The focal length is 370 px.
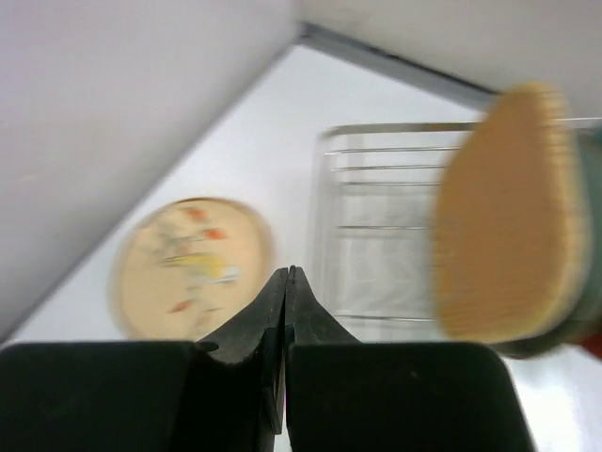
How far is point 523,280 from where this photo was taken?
262 mm

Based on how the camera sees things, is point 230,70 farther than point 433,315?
Yes

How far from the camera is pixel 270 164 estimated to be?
1.739 feet

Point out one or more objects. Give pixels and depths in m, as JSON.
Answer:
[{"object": "orange woven plate", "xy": [508, 217], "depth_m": 0.287}]

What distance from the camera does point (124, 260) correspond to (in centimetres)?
46.7

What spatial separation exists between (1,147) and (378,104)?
0.47 m

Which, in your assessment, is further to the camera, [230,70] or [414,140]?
[230,70]

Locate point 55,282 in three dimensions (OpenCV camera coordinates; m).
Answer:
(-0.351, 0.076, 0.523)

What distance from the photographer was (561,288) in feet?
0.76

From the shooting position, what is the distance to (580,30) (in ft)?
1.39

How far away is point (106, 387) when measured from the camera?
3.2 centimetres

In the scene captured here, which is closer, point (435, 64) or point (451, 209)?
point (451, 209)

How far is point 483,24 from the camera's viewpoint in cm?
48.3

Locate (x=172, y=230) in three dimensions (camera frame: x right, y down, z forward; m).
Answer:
(-0.168, 0.002, 0.480)

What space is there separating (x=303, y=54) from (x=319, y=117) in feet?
0.49

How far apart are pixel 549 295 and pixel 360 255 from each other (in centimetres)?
22.7

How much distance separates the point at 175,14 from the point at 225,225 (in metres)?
0.28

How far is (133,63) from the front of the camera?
45.8 cm
